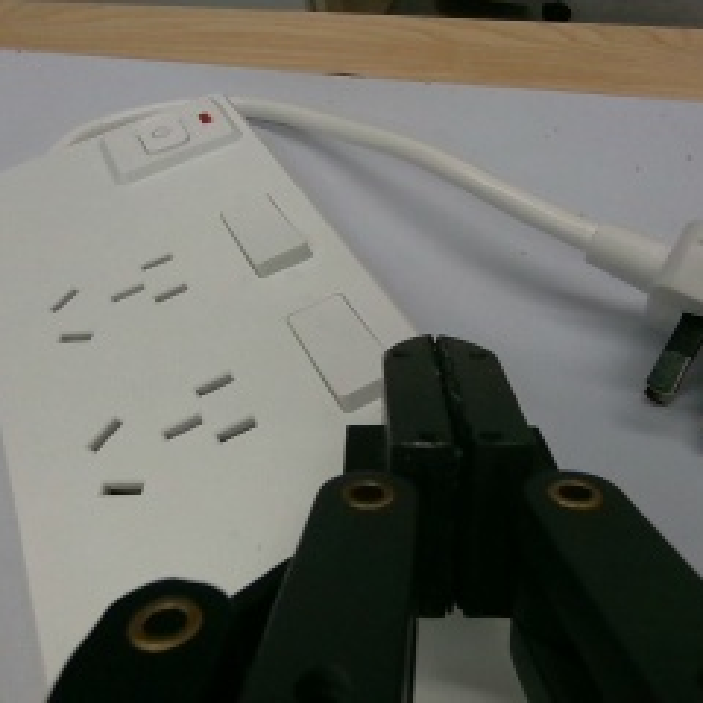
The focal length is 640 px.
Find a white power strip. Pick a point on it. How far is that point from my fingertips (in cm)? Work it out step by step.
Where the fingertips would meet: at (430, 388), depth ≈ 11.2 cm
White power strip: at (191, 323), depth ≈ 14.1 cm
Ahead = object depth - fingertip depth = 14.1 - 11.2 = 2.9 cm
Right of the fingertips ≈ -5.1 cm
Down from the fingertips ≈ -1.3 cm
Total distance = sqrt(ahead^2 + right^2 + down^2) = sqrt(2.9^2 + (-5.1)^2 + (-1.3)^2) = 6.0 cm
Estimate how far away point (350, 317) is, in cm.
13.6
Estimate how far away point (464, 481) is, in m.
0.079
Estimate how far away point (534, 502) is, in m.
0.070
